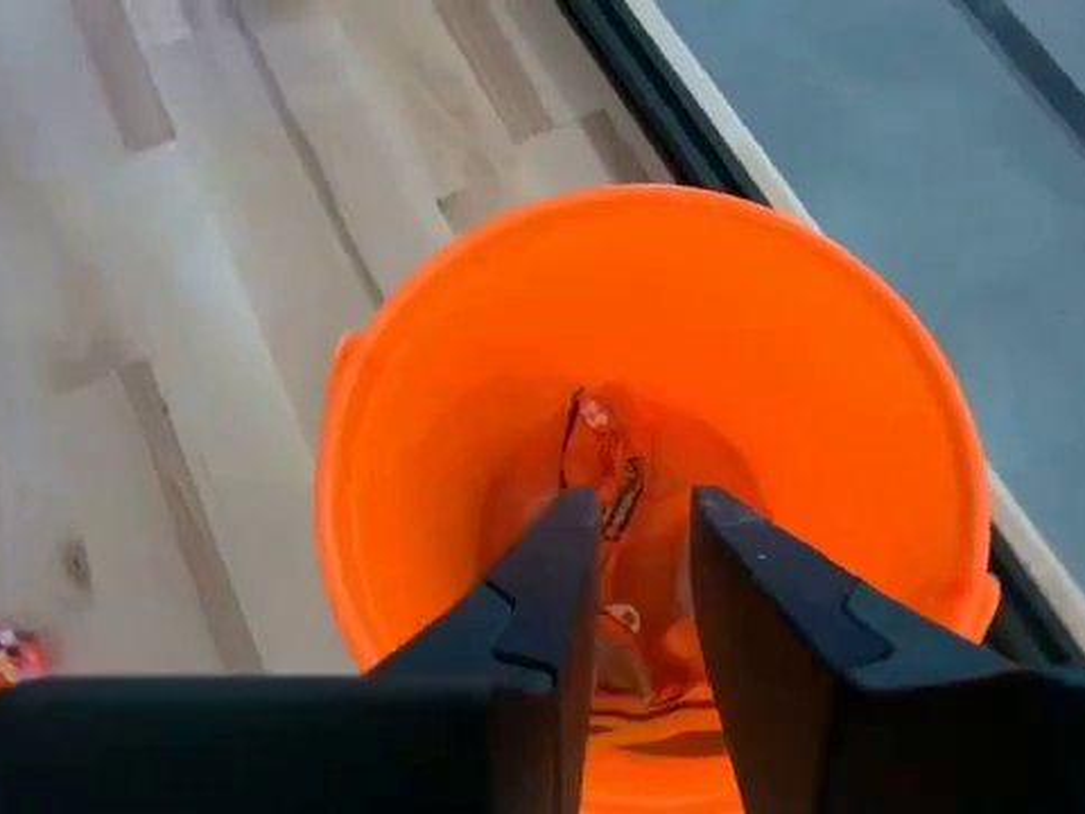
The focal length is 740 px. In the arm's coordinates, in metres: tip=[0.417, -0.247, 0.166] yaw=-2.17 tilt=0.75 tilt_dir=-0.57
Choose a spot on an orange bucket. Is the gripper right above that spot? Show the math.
Orange bucket: at (864, 387)
Going straight down, the gripper lands at: (630, 624)
Error right in the picture ~ 0.059 m
Error up in the picture ~ 0.051 m
Picture right, in the arm's axes = (cos(yaw), sin(yaw)) = (cos(-2.17), sin(-2.17)) = (-0.564, -0.826)
Picture up, in the arm's axes = (-sin(yaw), cos(yaw)) = (0.826, -0.564)
Move = error right * picture right + error up * picture up = 0.059 * (-0.564, -0.826) + 0.051 * (0.826, -0.564) = (0.009, -0.077) m
Target = tip + move = (0.417, -0.247) + (0.009, -0.077) = (0.426, -0.324) m
Distance to move = sqrt(0.009**2 + (-0.077)**2) = 0.078 m
Lined up (within 0.02 m)? 0.078 >= 0.02, so no
